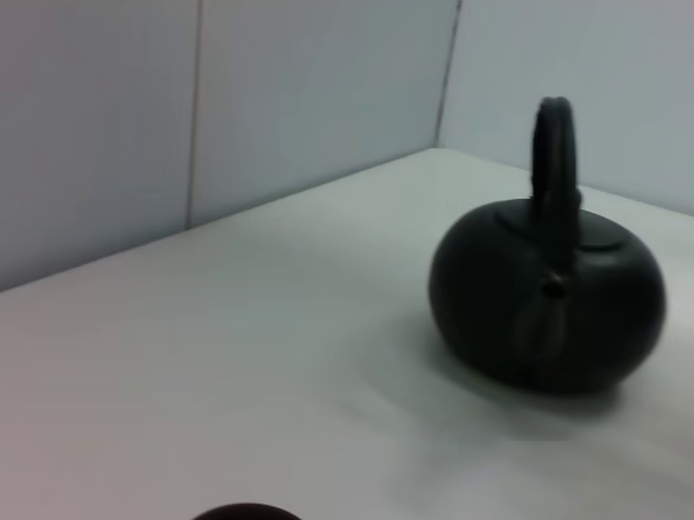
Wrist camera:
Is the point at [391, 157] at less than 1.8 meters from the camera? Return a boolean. True
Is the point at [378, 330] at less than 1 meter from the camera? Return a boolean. True
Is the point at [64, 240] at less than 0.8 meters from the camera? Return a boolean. True
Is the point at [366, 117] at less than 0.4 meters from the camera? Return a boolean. False
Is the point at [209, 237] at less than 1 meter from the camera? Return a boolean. True
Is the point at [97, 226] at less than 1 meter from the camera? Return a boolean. True
